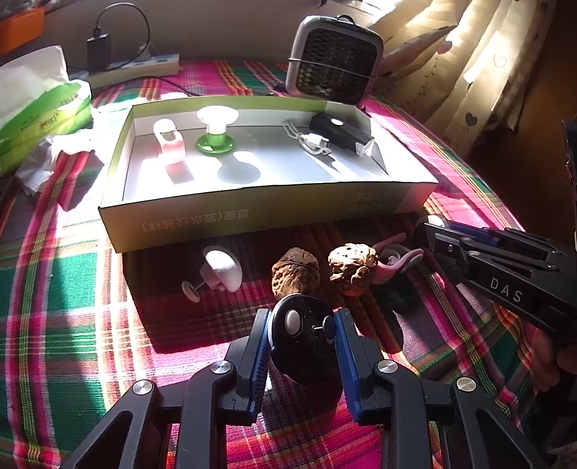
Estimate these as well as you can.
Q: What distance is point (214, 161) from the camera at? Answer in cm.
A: 20.3 cm from the camera.
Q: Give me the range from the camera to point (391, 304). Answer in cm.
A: I'd estimate 15.0 cm.
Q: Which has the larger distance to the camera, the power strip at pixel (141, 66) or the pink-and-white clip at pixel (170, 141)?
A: I think the power strip.
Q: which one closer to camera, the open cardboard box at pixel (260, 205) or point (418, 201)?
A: The open cardboard box at pixel (260, 205) is closest.
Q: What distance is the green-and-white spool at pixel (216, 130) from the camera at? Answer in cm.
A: I'd say 20.0 cm.
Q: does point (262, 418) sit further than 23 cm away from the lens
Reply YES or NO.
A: NO
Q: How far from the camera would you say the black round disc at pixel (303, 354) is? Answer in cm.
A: Roughly 10.2 cm from the viewpoint.
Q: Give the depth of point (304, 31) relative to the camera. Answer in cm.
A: Its depth is about 26.4 cm.
